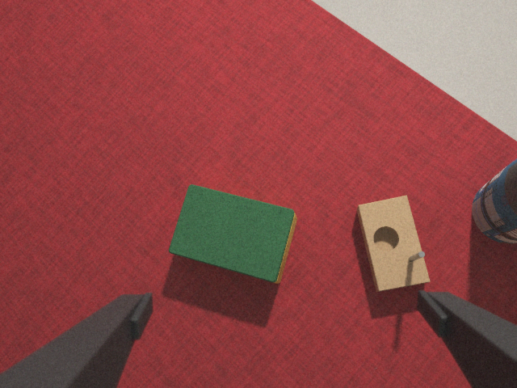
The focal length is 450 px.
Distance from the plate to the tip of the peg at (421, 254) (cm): 4.3 centimeters
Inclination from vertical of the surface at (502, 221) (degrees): 1 degree
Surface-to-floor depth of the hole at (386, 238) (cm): 1.1 centimeters
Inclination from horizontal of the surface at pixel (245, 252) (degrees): 0 degrees
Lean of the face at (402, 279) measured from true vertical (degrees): 90 degrees
